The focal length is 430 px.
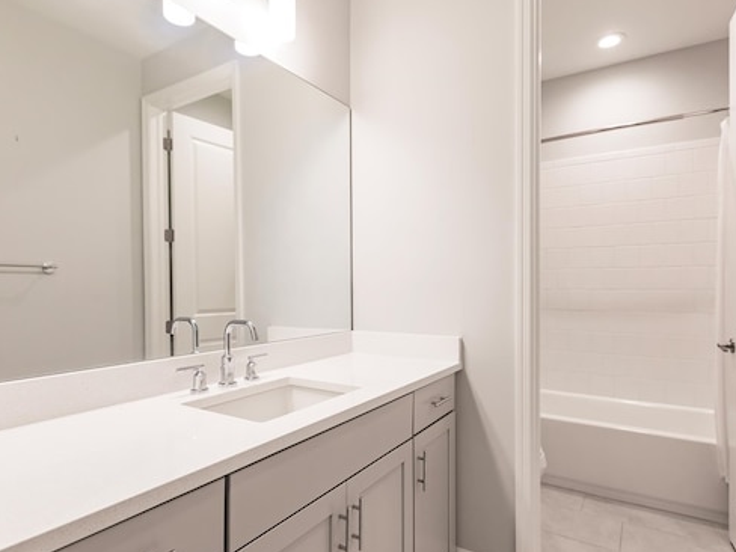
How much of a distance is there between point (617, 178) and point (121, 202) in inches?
115

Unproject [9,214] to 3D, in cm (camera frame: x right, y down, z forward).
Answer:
(-80, -13, 99)

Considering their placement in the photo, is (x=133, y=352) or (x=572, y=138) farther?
(x=572, y=138)

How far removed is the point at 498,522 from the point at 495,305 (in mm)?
818

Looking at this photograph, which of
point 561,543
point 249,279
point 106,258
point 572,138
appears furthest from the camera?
point 572,138

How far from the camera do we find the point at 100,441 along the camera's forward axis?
0.85 m

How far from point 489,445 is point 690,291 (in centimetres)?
195

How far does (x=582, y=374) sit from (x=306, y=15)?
274 centimetres

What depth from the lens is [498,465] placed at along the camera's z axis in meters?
1.60

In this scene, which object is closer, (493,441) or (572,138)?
(493,441)

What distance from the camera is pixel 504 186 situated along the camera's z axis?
5.35 feet

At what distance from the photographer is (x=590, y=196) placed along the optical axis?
2.98 meters

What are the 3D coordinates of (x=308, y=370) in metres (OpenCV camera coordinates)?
(-0.22, 0.35, 1.60)

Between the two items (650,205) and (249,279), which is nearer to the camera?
(249,279)

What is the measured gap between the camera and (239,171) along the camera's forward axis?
5.17 ft

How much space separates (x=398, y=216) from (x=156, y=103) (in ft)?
3.25

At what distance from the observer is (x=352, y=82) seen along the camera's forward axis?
6.76ft

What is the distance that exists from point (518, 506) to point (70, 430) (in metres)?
1.43

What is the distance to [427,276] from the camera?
1.79 meters

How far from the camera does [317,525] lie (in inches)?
38.3

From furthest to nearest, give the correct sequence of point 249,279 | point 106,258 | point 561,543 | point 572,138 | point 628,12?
point 572,138 → point 628,12 → point 561,543 → point 249,279 → point 106,258

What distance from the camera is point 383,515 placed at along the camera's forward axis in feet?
3.94

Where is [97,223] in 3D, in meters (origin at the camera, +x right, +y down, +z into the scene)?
(-0.70, -0.13, 1.15)
